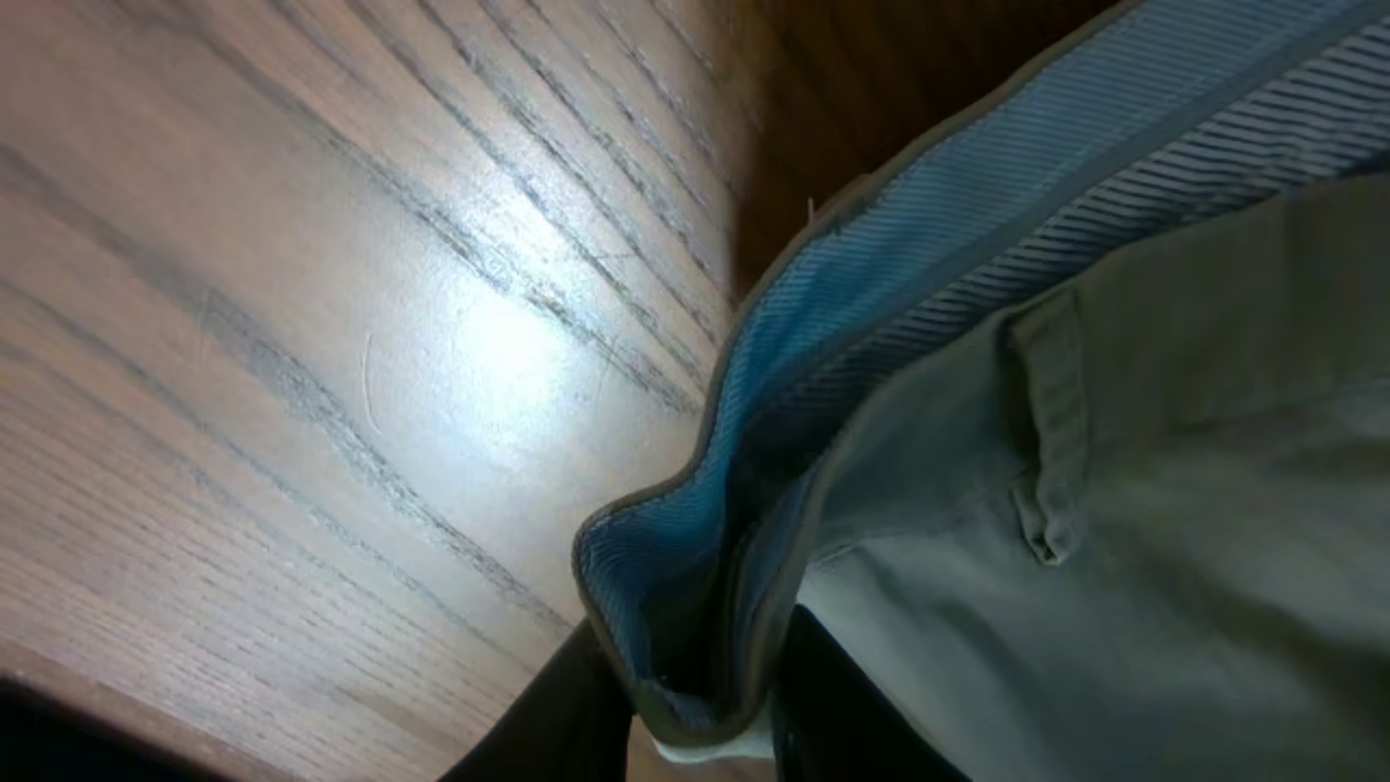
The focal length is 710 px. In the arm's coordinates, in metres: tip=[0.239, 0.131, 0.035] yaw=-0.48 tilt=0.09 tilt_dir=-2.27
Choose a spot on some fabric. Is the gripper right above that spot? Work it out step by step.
Fabric: pixel (1097, 585)
Spot straight below the gripper: (701, 439)
Offset right in the image ≈ 0.081 m
Offset up in the image ≈ -0.028 m
Image right, in the arm's axes = (cos(yaw), sin(yaw)) = (cos(-0.48), sin(-0.48)) = (0.887, -0.462)
Image up, in the arm's axes = (-sin(yaw), cos(yaw)) = (0.462, 0.887)
Move = offset right × image right + offset up × image up = 0.081 × (0.887, -0.462) + (-0.028) × (0.462, 0.887) = (0.059, -0.062) m
Target = tip + move = (0.239, 0.131) + (0.059, -0.062) = (0.298, 0.069) m
Distance to move = √(0.059² + (-0.062)²) = 0.086 m
Lined up (within 0.02 m)? 0.086 ≥ 0.02, so no
